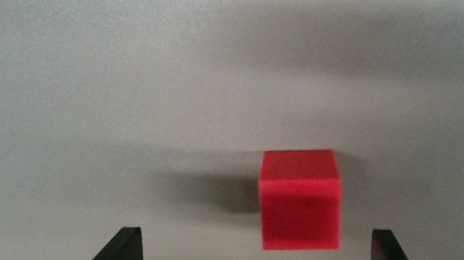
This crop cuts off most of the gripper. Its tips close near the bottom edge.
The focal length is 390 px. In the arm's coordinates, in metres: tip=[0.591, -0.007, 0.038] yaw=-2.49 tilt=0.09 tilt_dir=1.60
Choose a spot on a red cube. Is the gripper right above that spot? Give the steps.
Red cube: at (300, 185)
Going straight down, the gripper lands at: (265, 220)
Offset right in the image ≈ 0.018 m
Offset up in the image ≈ 0.032 m
Image right, in the arm's axes = (cos(yaw), sin(yaw)) = (cos(-2.49), sin(-2.49)) = (-0.795, -0.606)
Image up, in the arm's axes = (-sin(yaw), cos(yaw)) = (0.606, -0.795)
Move = offset right × image right + offset up × image up = 0.018 × (-0.795, -0.606) + 0.032 × (0.606, -0.795) = (0.005, -0.036) m
New position = tip + move = (0.591, -0.007) + (0.005, -0.036) = (0.596, -0.043) m
Distance to move = √(0.005² + (-0.036)²) = 0.036 m
Lined up (within 0.02 m)? 0.036 ≥ 0.02, so no
